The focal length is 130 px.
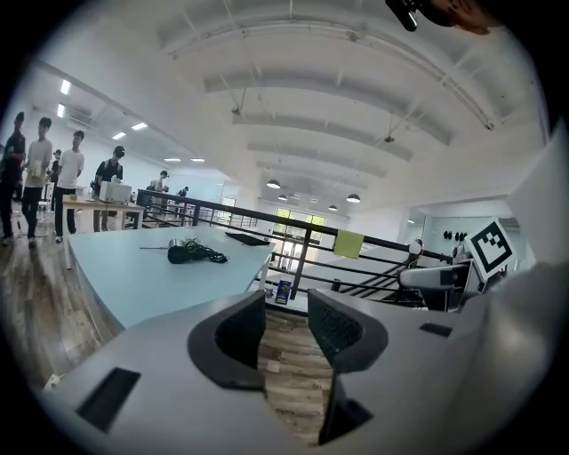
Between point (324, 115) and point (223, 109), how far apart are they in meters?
2.603

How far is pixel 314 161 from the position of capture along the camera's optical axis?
4628mm

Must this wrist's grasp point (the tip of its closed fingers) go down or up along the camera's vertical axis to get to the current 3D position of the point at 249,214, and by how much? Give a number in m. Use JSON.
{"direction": "up", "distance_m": 0.177}

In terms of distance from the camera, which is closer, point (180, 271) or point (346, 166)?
point (180, 271)

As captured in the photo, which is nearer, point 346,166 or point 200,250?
point 200,250

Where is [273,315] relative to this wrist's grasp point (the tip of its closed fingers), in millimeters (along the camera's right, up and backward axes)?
(-129, -872, -1115)

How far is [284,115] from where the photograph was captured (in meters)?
2.951

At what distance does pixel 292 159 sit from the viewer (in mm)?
4868

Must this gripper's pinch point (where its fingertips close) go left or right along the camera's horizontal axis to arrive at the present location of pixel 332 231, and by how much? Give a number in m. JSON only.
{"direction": "right", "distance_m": 0.487}

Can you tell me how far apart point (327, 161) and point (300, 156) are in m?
0.980

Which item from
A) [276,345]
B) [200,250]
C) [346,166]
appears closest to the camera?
[200,250]

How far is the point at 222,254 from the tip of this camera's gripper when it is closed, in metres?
0.533

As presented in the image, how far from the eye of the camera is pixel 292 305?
133.2 cm

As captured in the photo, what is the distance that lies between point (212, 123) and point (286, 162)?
121.25 inches

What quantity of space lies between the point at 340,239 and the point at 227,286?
4.009 feet

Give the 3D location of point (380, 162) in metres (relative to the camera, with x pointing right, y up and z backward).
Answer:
(3.109, 2.080, -3.573)

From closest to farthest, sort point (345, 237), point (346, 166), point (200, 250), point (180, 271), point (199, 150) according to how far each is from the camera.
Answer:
1. point (180, 271)
2. point (200, 250)
3. point (345, 237)
4. point (199, 150)
5. point (346, 166)

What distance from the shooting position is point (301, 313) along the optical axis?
1.281m

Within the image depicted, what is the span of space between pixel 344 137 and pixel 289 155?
86.45 inches

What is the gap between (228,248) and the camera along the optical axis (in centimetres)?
76.2

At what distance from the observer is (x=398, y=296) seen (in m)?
1.321

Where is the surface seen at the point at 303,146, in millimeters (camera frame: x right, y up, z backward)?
(625, 2712, -4130)

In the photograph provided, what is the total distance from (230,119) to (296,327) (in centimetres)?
490.7

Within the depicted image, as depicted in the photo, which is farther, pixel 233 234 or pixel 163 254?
pixel 233 234

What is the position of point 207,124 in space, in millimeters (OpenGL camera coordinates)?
(-1939, 2540, -2607)

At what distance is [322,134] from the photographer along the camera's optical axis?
10.928 feet

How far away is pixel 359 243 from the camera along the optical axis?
1.319 metres
